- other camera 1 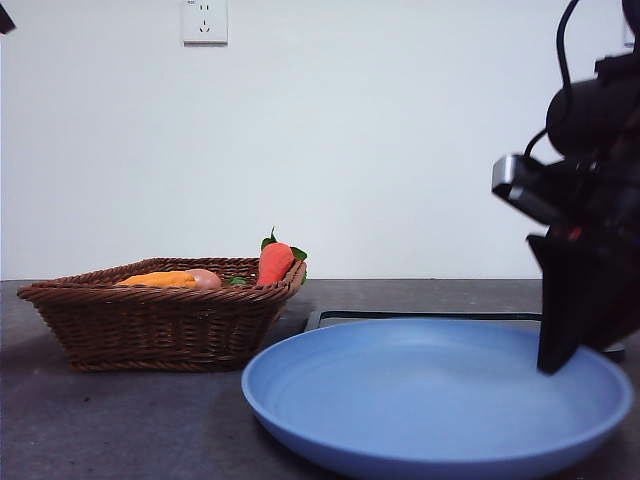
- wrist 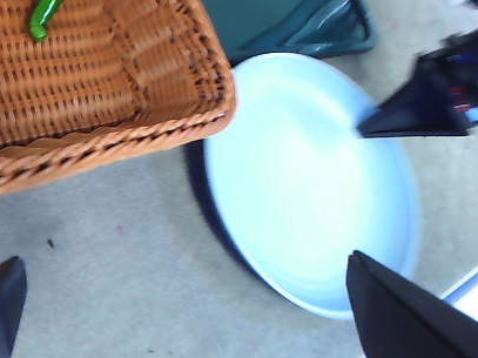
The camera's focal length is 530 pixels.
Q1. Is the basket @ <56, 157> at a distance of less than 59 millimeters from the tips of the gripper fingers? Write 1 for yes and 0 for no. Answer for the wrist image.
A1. 0

